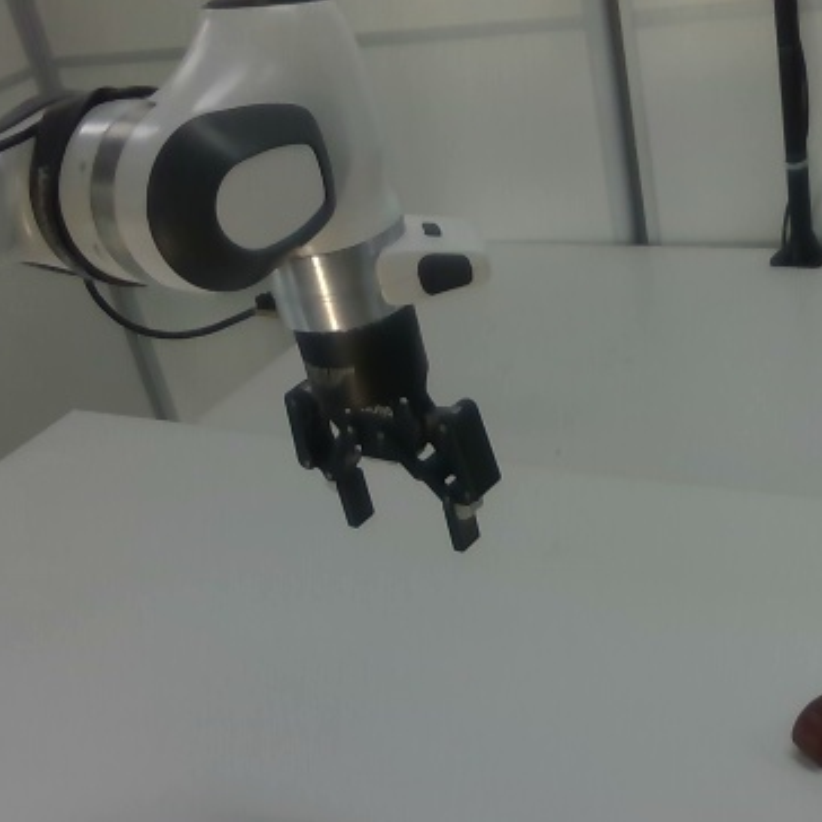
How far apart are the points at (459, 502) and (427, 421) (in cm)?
5.7
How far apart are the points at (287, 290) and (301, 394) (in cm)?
11.9
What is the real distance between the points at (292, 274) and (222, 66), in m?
0.123
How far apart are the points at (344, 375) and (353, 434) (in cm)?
5.9
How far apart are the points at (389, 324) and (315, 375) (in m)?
0.057
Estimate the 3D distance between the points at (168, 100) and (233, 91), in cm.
3.3
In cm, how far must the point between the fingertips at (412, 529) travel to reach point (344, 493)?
5.2
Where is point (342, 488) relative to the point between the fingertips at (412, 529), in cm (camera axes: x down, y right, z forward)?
-2.7, -4.7, 0.0
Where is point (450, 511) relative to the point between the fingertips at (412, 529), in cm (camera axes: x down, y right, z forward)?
-1.1, 2.8, -5.1
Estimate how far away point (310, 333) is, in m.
0.823
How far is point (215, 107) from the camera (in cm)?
68.2
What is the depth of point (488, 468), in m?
0.852
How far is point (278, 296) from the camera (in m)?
0.794
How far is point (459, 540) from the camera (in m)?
0.880
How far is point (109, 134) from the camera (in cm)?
69.1
